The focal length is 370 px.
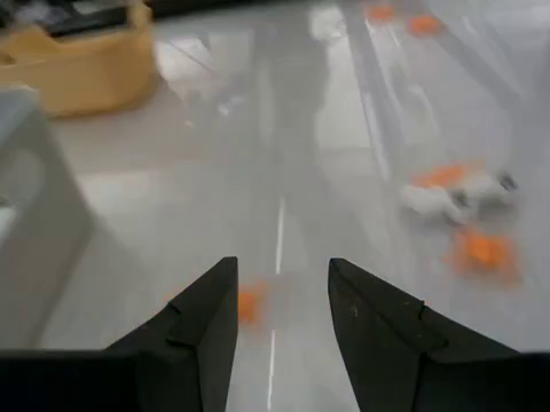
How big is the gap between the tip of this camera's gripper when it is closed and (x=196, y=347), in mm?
54

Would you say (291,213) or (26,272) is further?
(291,213)

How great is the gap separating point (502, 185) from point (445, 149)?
47 mm

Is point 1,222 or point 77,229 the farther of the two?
point 77,229

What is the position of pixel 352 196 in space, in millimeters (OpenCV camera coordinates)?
(42, -5, 209)

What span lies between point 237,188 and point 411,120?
4.87 inches

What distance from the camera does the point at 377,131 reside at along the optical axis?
249 mm

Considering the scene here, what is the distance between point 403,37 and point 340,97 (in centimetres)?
11.4

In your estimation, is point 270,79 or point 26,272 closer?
point 26,272

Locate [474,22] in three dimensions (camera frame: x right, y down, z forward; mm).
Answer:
(178, -164, 343)

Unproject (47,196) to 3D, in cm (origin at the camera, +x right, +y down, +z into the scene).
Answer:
(-11.6, -0.5, 18.1)

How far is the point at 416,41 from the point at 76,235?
312mm

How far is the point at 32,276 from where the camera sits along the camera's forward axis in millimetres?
168

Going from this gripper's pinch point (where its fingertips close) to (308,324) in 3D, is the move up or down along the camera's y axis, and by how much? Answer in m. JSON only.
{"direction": "down", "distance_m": 0.030}

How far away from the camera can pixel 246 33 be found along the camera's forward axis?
0.408 meters

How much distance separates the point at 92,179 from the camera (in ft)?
0.848

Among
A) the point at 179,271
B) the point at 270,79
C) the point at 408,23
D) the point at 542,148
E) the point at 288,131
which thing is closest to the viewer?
the point at 179,271

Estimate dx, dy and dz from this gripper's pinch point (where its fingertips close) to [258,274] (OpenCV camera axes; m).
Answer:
(-0.011, 0.013, 0.071)

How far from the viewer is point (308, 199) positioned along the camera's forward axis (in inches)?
8.36

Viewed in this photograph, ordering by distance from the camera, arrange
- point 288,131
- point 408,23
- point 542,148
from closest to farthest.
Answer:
point 542,148, point 288,131, point 408,23

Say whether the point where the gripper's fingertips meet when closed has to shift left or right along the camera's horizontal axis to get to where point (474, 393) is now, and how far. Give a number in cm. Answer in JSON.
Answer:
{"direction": "right", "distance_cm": 2.3}

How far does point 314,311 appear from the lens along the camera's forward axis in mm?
163

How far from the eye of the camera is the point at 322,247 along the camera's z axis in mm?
187

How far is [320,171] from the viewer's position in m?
0.228

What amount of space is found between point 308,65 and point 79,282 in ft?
0.834

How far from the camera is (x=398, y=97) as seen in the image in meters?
0.273

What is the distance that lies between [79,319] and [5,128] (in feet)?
0.313
